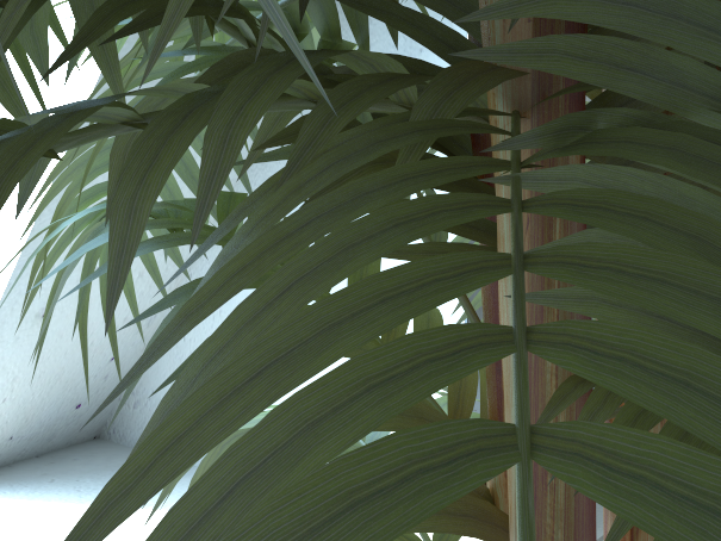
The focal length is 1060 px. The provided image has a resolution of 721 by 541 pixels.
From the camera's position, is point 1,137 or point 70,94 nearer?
point 1,137

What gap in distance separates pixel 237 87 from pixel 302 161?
0.10ft

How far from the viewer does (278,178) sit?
268 millimetres

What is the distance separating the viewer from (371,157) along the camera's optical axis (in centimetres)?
25

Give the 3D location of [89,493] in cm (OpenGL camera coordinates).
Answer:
(-54, -44, -216)

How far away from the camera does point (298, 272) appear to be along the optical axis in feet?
0.69

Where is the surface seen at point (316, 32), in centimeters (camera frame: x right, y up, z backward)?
(-2, 13, -55)

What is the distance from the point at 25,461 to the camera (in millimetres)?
2364

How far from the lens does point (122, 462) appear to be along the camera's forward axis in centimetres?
235

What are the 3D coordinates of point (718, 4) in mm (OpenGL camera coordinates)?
(80, 59, -228)

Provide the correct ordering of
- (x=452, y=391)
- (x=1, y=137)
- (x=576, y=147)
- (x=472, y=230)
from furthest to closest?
(x=452, y=391)
(x=472, y=230)
(x=1, y=137)
(x=576, y=147)

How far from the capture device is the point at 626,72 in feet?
0.79

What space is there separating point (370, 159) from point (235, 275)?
0.05m

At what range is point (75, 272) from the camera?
2.02 metres

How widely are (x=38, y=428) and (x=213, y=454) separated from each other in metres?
1.78

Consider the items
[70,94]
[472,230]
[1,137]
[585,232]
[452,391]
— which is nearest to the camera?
[585,232]

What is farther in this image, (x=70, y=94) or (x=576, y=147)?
(x=70, y=94)

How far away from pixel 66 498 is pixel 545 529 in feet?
6.43

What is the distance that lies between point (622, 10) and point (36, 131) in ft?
0.48

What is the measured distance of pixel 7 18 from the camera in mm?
212

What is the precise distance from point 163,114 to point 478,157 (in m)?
0.09

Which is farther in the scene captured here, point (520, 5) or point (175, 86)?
point (175, 86)

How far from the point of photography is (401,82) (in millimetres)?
286
